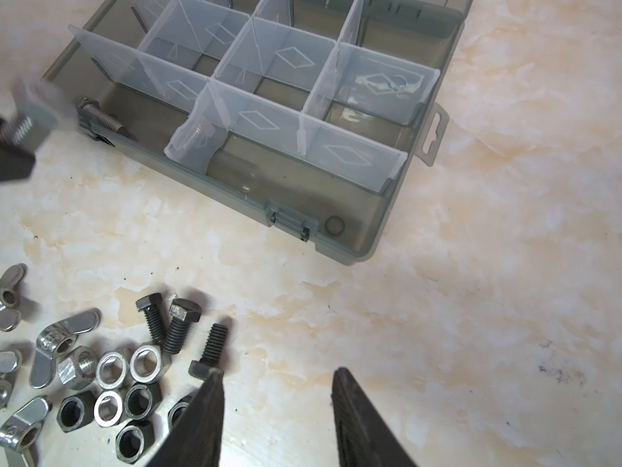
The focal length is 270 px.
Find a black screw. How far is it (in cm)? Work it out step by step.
Location: (149, 303)
Opposite edges: (147, 296), (162, 342)
Apparent size = √((162 − 147)² + (342 − 296)²) = 48 px
True size ≈ 3.4 cm
Depth = focal length × true size / apparent size = 270 × 3.4 / 48 = 19.1 cm
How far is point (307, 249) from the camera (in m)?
0.214
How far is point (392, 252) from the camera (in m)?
0.207
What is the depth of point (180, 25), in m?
0.241
